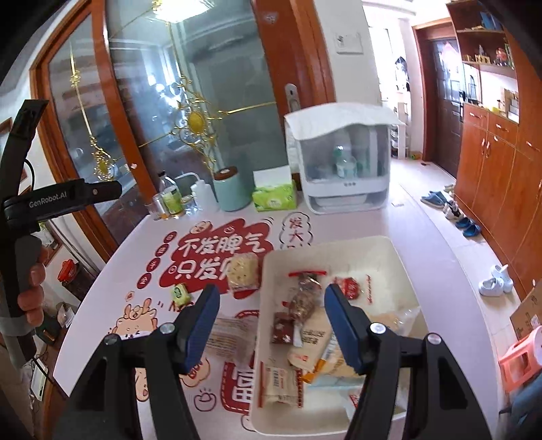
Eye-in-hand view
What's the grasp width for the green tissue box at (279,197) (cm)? 7.5 cm
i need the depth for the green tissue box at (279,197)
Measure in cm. 62.9 cm
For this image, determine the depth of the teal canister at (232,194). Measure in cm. 67.8 cm
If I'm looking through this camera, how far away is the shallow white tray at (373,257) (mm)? 380 mm
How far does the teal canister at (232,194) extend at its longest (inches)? 6.0 in
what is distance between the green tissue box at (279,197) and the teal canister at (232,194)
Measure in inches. 6.5 in
